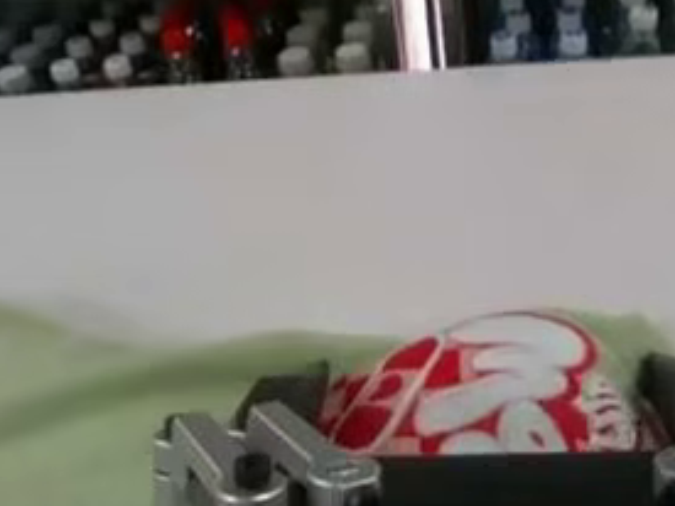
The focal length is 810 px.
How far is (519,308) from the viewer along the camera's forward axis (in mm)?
251

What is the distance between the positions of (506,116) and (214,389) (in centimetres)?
17.8

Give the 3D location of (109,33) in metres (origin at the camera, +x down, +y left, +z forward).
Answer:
(-0.294, 0.298, 1.115)

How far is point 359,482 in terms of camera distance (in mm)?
153

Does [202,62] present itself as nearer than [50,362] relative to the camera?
No

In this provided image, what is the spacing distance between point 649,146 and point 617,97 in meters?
0.04

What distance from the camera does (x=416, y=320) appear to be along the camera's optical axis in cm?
25.5

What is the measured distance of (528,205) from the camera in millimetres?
293

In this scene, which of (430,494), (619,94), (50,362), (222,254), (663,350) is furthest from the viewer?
(619,94)

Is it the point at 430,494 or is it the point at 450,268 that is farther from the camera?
the point at 450,268

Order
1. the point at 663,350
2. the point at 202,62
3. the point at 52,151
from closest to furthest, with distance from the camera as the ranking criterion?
the point at 663,350
the point at 52,151
the point at 202,62

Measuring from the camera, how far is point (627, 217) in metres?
0.28

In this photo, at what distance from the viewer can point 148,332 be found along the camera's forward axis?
0.27m

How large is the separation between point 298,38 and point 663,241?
2.699 ft

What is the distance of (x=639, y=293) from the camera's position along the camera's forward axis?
247mm

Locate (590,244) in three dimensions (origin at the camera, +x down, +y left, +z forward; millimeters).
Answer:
(-3, -88, 269)

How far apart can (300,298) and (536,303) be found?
7.8 centimetres

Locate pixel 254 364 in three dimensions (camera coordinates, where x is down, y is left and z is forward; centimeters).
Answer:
(3.2, 2.3, 24.5)

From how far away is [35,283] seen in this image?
0.31 meters

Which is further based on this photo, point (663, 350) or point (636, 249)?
point (636, 249)

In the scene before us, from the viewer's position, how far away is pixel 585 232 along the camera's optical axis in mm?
275

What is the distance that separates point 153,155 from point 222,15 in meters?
0.72
